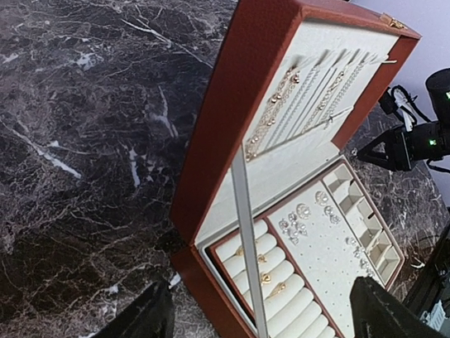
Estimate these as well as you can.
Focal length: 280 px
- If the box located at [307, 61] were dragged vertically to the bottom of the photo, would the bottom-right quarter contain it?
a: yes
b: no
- a
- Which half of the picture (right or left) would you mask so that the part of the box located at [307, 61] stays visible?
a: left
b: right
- a
